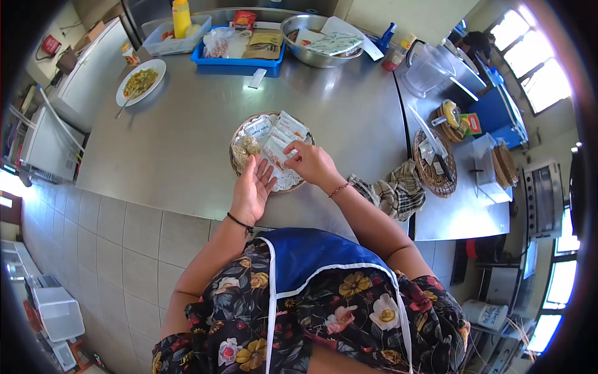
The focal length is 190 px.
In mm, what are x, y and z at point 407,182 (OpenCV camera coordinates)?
(353, -34, 511)

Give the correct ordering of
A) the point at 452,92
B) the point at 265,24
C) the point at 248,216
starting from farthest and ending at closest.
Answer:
the point at 452,92, the point at 265,24, the point at 248,216

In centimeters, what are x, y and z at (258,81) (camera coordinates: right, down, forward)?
(-10.6, -35.2, 52.6)

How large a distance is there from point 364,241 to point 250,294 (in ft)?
0.82

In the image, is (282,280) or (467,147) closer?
(282,280)

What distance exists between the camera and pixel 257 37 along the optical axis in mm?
541

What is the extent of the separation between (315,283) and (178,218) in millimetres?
1356

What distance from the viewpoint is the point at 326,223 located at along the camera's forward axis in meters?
0.48

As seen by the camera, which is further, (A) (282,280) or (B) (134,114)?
(B) (134,114)

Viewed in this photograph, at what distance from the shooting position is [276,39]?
1.777 feet

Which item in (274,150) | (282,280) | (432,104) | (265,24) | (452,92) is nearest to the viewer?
(282,280)

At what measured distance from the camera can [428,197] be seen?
53.4 centimetres

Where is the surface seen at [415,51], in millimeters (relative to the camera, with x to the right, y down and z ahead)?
(551, -630, 543)

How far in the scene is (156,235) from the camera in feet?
3.89

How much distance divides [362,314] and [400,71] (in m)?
0.92

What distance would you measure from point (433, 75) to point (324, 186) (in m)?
0.75

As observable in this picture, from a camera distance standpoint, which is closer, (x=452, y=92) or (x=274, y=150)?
(x=274, y=150)

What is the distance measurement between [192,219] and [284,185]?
1.13 metres

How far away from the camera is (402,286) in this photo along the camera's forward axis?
203 mm

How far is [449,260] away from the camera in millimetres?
1426

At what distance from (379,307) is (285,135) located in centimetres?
42.2

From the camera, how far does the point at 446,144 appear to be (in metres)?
0.56

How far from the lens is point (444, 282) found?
1.38 meters
